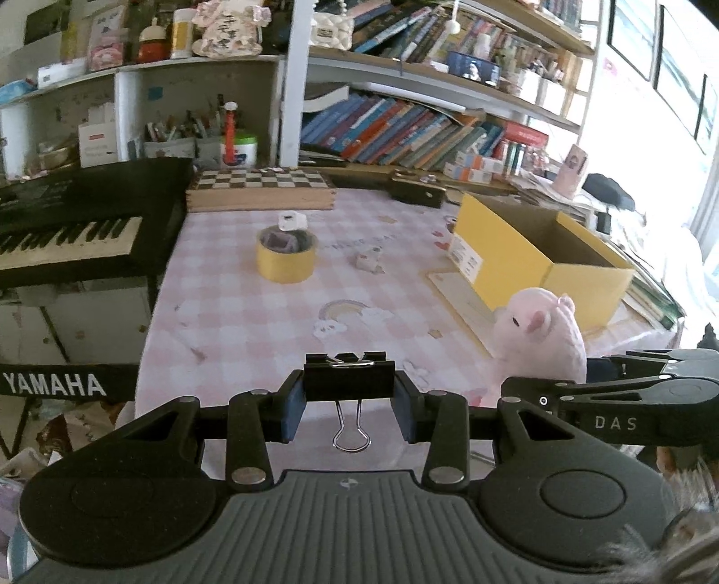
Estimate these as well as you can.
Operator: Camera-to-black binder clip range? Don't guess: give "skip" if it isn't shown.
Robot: Depth: 139 millimetres.
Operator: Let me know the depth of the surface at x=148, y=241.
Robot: 450 millimetres from the camera.
